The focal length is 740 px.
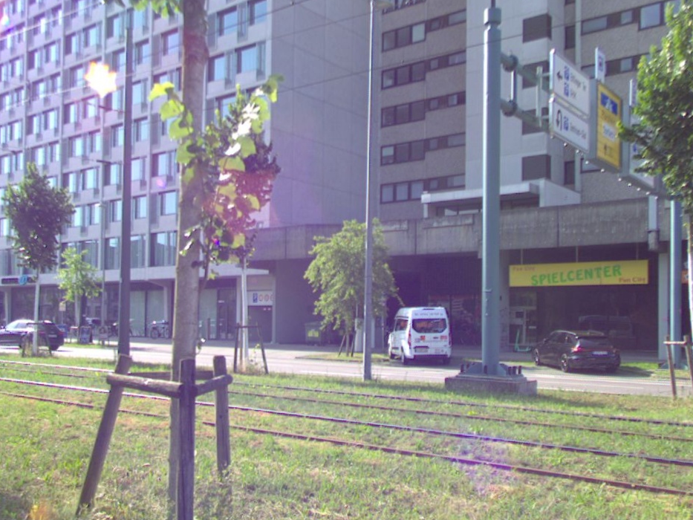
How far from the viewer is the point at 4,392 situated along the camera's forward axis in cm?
1279

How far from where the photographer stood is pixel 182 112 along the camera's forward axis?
11.2ft

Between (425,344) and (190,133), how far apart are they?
27402mm

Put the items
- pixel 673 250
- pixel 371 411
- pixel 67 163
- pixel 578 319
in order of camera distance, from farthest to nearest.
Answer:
pixel 67 163 > pixel 578 319 > pixel 673 250 > pixel 371 411

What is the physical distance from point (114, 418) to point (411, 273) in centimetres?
4040

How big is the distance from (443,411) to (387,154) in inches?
1766

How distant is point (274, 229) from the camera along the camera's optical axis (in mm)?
41393

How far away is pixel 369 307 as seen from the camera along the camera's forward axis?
55.3ft

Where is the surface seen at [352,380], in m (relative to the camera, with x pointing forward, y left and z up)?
(17.12, -0.11, -2.71)

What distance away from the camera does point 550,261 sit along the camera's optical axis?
41.5 meters

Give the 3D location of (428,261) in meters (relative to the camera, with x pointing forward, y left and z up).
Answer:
(45.85, -4.85, -0.11)

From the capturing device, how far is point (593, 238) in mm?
33125

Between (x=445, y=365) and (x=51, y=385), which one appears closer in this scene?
(x=51, y=385)

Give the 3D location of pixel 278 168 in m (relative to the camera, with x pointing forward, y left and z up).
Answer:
(18.82, 1.74, 2.25)

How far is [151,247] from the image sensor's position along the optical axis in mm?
52573

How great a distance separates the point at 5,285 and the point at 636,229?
173ft

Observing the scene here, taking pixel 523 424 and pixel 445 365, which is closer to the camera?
pixel 523 424

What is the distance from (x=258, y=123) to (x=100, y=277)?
55.0 meters

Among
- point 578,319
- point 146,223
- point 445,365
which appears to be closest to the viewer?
point 445,365

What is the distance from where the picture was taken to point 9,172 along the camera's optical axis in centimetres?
6468

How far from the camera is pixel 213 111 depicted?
11.7ft

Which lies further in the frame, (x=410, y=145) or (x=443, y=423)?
(x=410, y=145)

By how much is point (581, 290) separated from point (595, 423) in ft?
103
